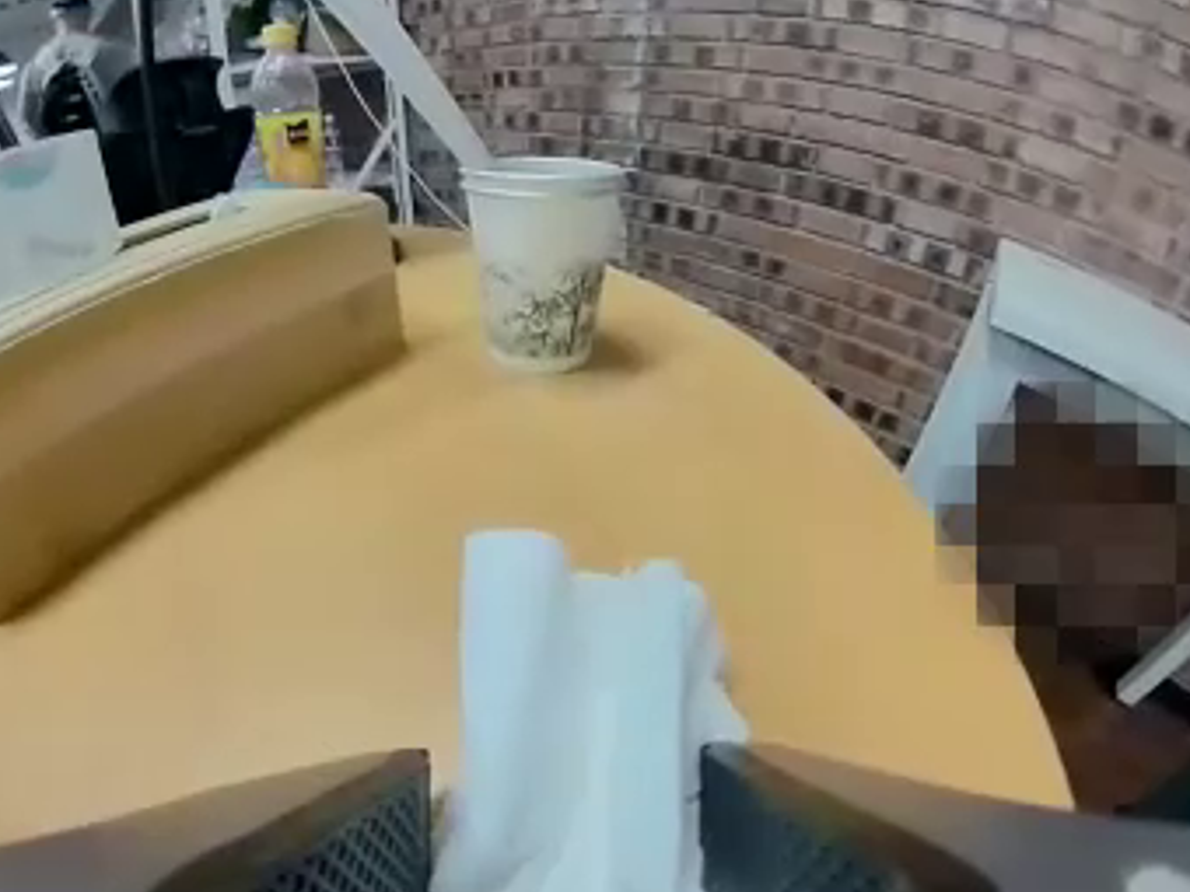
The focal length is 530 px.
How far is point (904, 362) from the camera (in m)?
0.98
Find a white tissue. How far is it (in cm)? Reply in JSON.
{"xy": [582, 746], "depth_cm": 8.6}
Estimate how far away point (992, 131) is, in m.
0.66
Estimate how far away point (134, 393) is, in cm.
15.6
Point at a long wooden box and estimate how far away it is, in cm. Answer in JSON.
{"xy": [131, 397], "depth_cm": 15.6}
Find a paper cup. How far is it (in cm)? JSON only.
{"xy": [547, 267], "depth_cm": 22.0}
